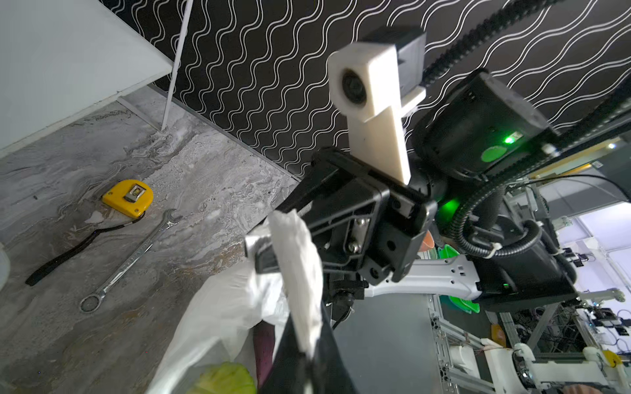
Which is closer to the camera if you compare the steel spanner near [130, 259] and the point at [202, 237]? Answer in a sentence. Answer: Looking at the steel spanner near [130, 259] and the point at [202, 237], what sits nearer the lens is the steel spanner near [130, 259].
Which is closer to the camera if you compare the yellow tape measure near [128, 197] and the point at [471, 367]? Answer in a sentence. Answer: Looking at the yellow tape measure near [128, 197] and the point at [471, 367], what sits nearer the lens is the yellow tape measure near [128, 197].
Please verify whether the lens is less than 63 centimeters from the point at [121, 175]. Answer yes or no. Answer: Yes.
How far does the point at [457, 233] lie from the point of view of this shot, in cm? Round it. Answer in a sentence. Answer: The distance between the lens and the point at [457, 233] is 21 centimeters.
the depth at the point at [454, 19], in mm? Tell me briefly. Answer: The point at [454, 19] is at a depth of 366 millimeters.
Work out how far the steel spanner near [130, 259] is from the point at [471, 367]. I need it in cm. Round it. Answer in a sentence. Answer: From the steel spanner near [130, 259] to the point at [471, 367] it is 100 centimeters.
